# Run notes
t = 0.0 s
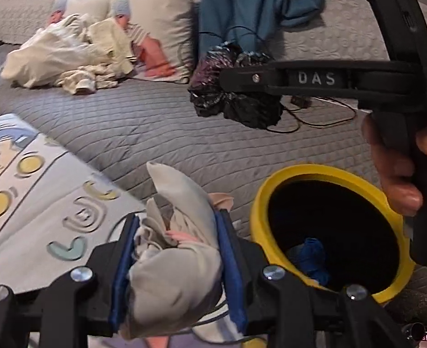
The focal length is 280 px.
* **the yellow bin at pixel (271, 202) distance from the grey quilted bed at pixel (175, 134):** 35.5 cm
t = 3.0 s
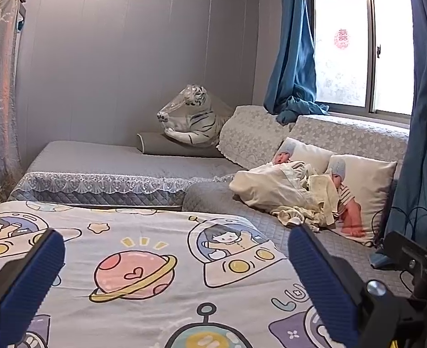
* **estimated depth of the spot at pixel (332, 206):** 118.8 cm
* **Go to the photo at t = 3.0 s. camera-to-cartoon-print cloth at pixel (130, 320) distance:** 37.1 cm
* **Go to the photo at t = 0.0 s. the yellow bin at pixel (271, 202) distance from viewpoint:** 41.4 cm
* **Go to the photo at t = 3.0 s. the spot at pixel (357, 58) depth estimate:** 179.5 cm
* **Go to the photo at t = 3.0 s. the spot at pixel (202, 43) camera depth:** 245.7 cm
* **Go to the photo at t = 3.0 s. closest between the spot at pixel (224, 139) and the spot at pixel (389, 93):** the spot at pixel (389, 93)
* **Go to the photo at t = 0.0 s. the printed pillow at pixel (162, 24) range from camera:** 88.4 cm
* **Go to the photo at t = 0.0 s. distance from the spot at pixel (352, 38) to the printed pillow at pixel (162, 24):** 68.4 cm
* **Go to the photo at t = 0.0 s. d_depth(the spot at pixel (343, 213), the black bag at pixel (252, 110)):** 27.7 cm
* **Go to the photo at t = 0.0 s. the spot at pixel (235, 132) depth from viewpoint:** 71.9 cm
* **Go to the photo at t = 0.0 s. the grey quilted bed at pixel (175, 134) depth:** 68.5 cm
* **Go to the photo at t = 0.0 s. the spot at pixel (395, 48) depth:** 11.2 cm
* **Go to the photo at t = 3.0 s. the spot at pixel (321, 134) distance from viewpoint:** 163.3 cm
